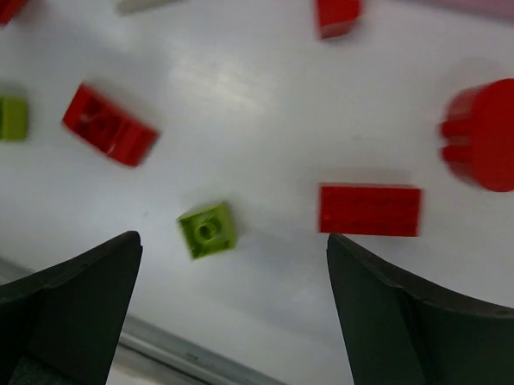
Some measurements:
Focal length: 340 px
1. To slide the rounded red lego @ column 478, row 125 toward the lime brick @ column 208, row 228, which way should I push it, right or left, from the camera's view?
Left.
2. Which side of the rounded red lego @ column 478, row 125 needs a block so the lime brick @ column 208, row 228 can't slide sideways into it, right or left, from the camera's view?
Left.
3. Rotating the picture 90 degrees counterclockwise, which would sit farther right, the rounded red lego @ column 478, row 125 or the lime brick @ column 208, row 228?
The lime brick.
